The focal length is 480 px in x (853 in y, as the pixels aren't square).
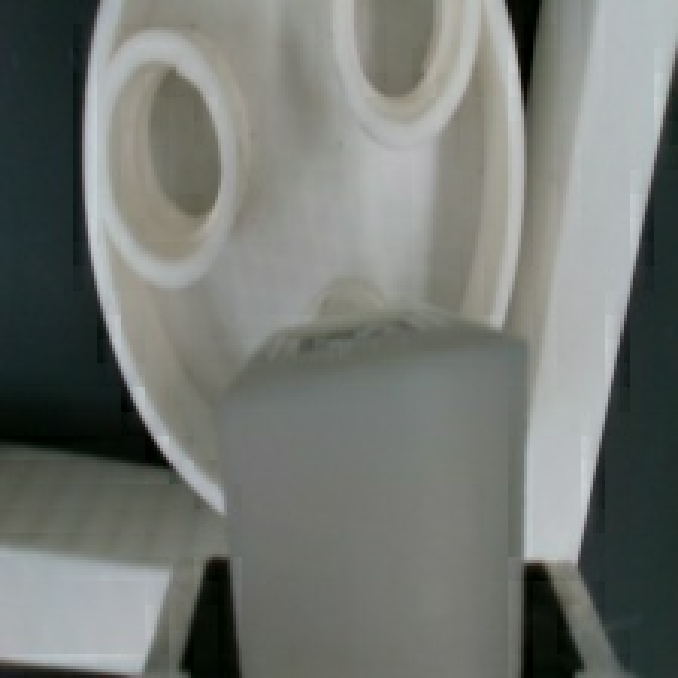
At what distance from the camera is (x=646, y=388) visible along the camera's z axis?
0.513ft

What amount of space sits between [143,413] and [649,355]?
0.153m

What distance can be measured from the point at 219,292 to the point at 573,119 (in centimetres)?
9.4

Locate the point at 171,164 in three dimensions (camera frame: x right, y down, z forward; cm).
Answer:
(-4.7, -2.6, 13.2)

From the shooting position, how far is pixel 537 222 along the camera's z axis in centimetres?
11.8

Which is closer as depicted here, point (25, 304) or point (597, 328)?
point (597, 328)

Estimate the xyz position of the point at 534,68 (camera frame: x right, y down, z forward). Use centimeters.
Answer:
(4.9, -3.8, 12.3)

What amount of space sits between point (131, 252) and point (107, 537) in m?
0.046

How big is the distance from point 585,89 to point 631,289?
2.36 inches

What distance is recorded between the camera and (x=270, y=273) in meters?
0.135

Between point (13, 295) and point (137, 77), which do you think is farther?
point (13, 295)

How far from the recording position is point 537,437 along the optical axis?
0.406 ft

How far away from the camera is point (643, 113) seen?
10.8 centimetres

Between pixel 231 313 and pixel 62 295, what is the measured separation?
0.051m

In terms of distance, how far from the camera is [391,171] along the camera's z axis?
13.0 centimetres

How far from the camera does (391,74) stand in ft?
0.423

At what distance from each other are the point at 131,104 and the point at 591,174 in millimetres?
111

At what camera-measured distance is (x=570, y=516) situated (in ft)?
0.420

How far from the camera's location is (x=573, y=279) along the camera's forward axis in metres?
0.116

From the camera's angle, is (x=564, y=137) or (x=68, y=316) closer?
(x=564, y=137)

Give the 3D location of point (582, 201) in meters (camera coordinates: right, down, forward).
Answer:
(0.056, -0.017, 0.112)
